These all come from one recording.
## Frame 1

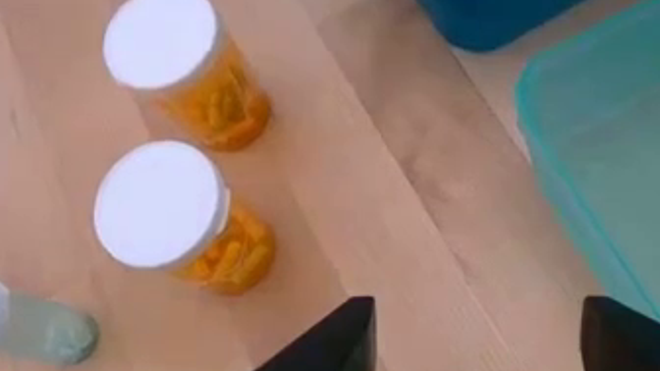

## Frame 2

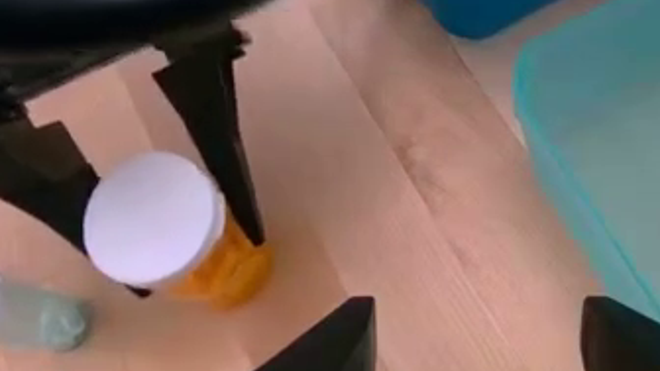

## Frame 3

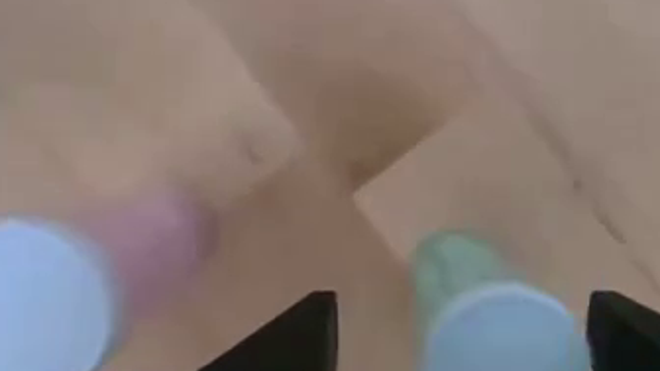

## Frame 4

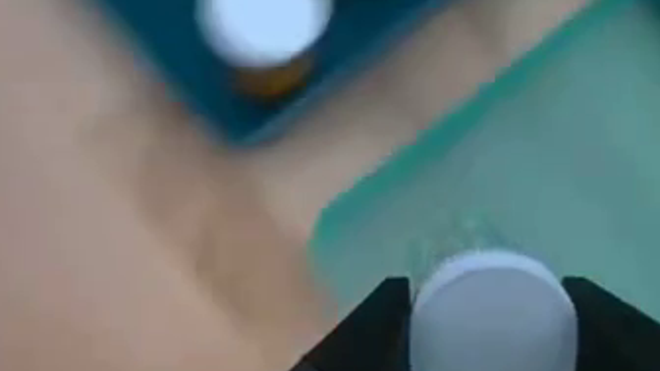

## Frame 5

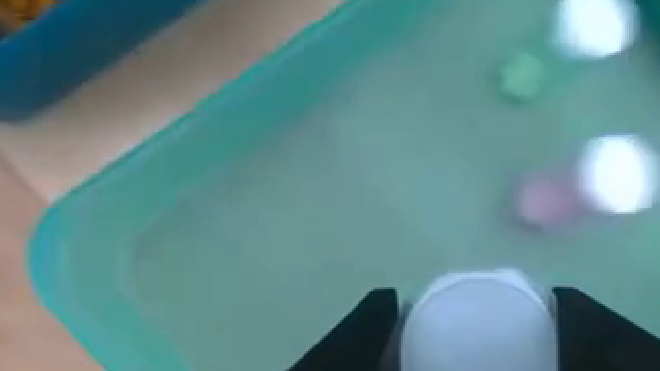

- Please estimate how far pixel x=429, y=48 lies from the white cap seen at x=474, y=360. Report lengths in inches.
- 7.3 inches
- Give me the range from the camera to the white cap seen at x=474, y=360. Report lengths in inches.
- 3.4 inches
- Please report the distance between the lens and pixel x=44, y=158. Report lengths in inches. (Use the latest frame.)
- 9.0 inches
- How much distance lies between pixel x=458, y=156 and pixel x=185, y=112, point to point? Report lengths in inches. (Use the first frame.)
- 4.4 inches
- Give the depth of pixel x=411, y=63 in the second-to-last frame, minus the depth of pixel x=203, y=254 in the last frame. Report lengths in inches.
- 3.9 inches
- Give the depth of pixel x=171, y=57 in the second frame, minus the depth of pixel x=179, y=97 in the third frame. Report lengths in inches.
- 2.2 inches
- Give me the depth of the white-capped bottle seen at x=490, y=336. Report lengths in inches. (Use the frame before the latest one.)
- 3.5 inches
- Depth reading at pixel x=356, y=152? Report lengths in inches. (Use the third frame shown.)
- 5.7 inches
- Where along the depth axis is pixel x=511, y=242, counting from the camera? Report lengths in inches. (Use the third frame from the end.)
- 5.7 inches
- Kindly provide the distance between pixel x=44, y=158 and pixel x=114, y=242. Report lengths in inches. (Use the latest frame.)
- 1.4 inches
